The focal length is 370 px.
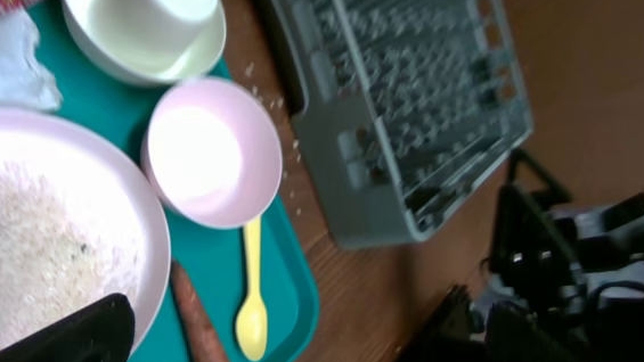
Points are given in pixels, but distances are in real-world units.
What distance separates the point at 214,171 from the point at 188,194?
1.29 inches

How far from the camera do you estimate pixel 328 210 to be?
0.429 metres

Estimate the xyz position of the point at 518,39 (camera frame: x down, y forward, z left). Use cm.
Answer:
(-30.2, 79.6, -41.7)

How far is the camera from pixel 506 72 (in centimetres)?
71.5

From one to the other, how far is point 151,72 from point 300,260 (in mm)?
221

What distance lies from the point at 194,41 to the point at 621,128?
845 millimetres

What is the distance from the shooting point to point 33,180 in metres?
0.233

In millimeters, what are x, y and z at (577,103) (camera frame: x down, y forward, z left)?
(-162, 777, -529)

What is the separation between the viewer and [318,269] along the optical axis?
41.4 centimetres

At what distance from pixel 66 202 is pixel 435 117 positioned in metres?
0.471

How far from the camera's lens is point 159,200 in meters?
0.275

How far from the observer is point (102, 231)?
10.17 inches

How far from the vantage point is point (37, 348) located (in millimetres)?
62

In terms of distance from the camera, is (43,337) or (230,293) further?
(230,293)

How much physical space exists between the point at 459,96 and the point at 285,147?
362mm

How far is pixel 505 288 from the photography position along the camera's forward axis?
35.5cm

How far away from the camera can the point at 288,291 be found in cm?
37.6

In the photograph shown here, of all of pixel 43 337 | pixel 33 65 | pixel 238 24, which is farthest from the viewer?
pixel 238 24

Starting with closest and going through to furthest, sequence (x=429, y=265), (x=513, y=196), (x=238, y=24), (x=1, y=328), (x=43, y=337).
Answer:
1. (x=43, y=337)
2. (x=1, y=328)
3. (x=513, y=196)
4. (x=238, y=24)
5. (x=429, y=265)

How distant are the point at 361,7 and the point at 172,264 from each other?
1.310ft

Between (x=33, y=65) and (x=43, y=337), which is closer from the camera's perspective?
(x=43, y=337)

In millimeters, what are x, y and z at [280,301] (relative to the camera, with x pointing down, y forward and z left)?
(120, 367, 41)

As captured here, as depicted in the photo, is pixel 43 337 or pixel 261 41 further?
pixel 261 41
